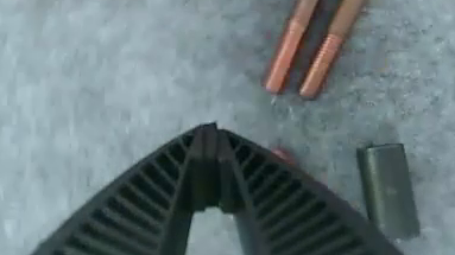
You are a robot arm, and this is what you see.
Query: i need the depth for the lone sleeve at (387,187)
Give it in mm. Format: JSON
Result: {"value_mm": 198}
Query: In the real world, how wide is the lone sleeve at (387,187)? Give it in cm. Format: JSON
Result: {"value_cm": 1.8}
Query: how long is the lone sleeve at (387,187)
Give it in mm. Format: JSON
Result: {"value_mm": 34}
